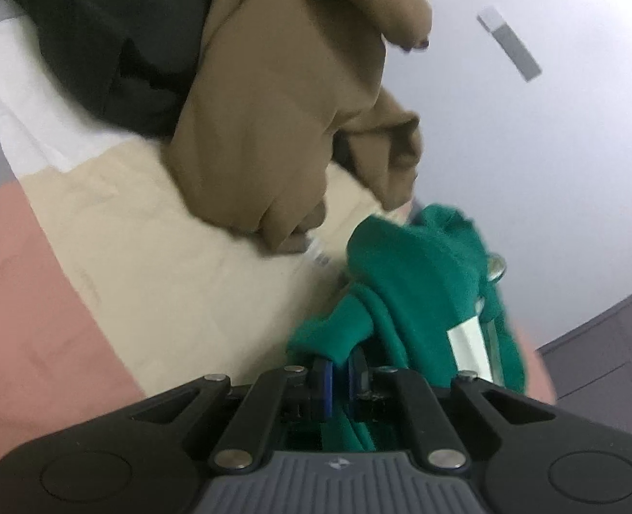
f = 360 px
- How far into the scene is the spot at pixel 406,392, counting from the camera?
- about 84 millimeters
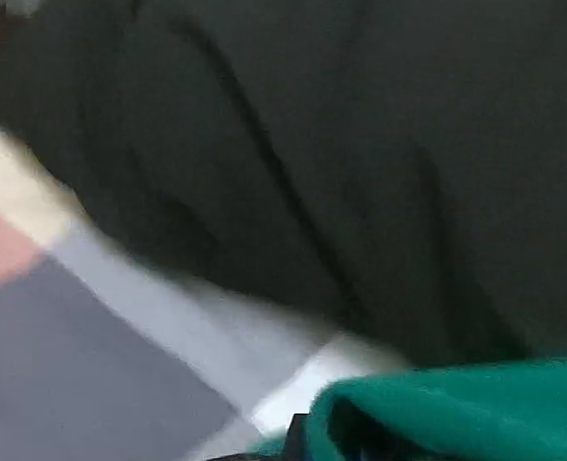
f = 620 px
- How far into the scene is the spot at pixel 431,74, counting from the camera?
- about 215 millimeters
